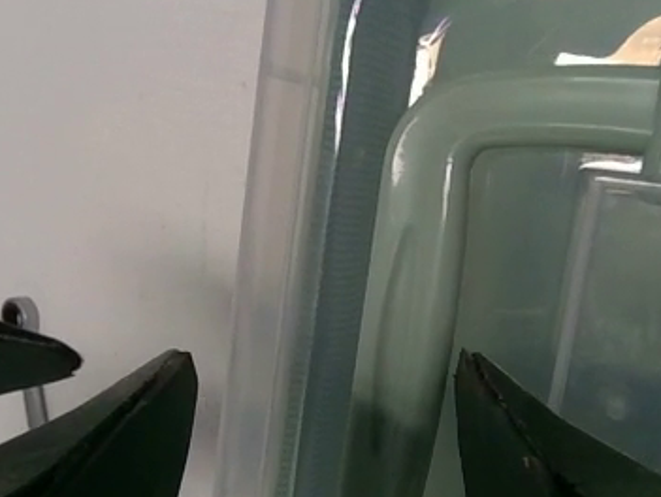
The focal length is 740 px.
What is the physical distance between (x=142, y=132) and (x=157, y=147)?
0.060ft

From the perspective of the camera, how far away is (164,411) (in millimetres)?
125

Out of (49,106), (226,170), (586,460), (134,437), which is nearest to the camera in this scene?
(586,460)

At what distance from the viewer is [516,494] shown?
0.10 m

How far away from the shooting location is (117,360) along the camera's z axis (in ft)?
1.74

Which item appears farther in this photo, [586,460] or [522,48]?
[522,48]

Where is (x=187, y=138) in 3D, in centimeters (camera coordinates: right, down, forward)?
(-9.1, -7.0, 48.2)

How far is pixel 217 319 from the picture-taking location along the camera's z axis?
18.53 inches

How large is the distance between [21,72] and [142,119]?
147mm

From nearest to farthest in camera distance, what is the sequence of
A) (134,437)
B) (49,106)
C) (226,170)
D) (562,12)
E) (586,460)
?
(586,460), (134,437), (562,12), (226,170), (49,106)

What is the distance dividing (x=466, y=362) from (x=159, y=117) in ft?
1.31

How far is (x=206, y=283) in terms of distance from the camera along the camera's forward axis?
1.560ft

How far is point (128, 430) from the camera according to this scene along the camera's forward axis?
0.11m

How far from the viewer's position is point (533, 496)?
86 mm

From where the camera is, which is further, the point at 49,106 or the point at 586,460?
the point at 49,106

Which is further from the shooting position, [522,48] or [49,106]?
[49,106]

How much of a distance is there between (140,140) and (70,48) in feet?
0.34

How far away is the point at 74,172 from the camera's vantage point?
55.1 cm

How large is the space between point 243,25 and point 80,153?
175 mm

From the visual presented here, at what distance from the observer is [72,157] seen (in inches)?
21.72

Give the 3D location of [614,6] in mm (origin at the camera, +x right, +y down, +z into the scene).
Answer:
(76, -64, 196)

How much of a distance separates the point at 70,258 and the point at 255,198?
199 millimetres

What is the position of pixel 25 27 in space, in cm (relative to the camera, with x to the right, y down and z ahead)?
(-23.4, -17.0, 58.2)
